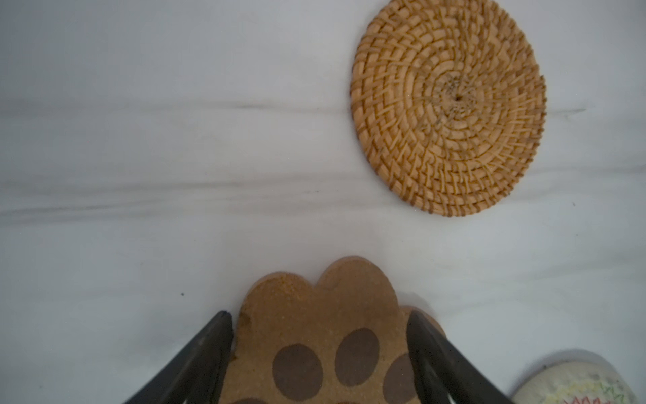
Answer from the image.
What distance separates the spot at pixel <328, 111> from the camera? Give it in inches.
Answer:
4.2
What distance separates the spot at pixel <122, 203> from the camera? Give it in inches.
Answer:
3.6
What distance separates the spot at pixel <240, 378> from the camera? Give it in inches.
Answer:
3.7
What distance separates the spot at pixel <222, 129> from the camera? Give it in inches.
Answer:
3.9
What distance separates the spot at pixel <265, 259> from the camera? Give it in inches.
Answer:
4.0
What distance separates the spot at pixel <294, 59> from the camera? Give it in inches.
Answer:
4.1
